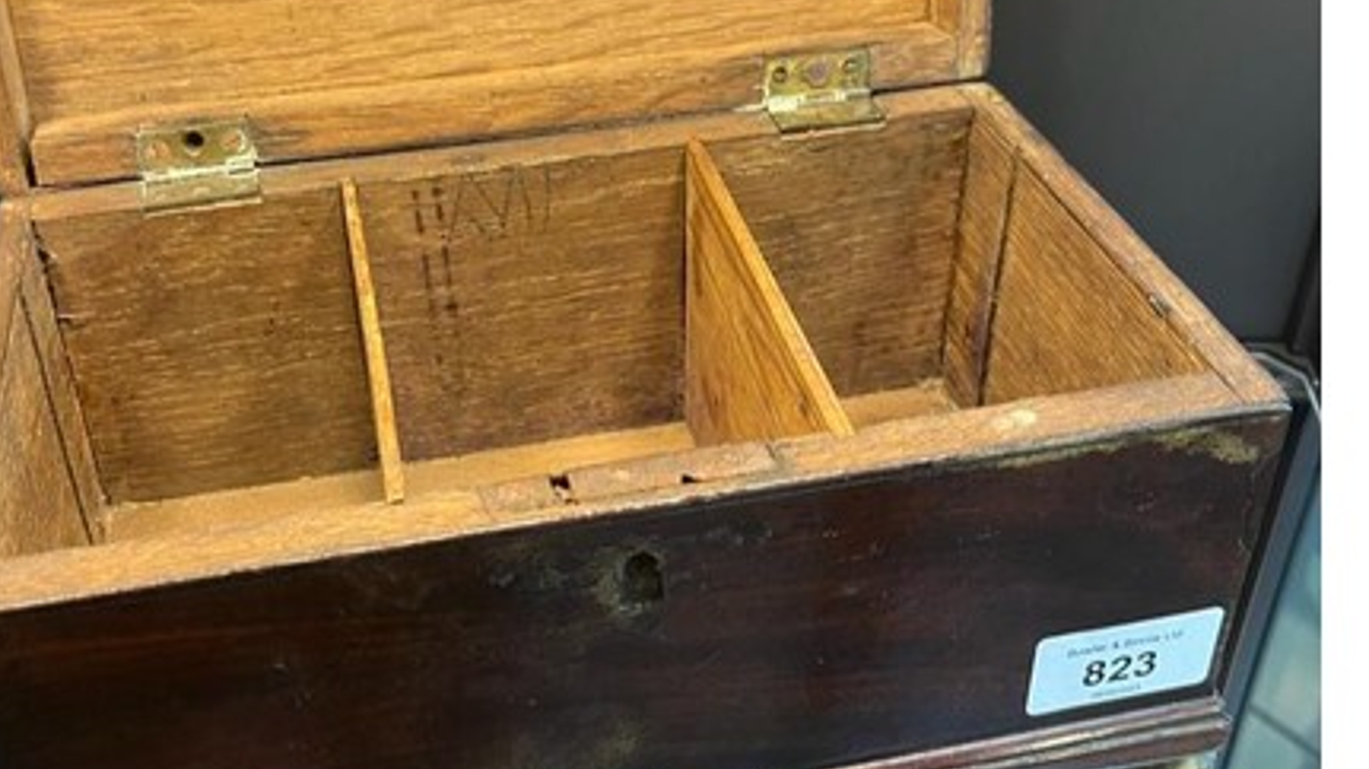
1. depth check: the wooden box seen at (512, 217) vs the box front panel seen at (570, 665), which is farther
the wooden box
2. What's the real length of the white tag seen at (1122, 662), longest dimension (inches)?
1.6 inches
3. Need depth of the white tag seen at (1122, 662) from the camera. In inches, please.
20.1 inches
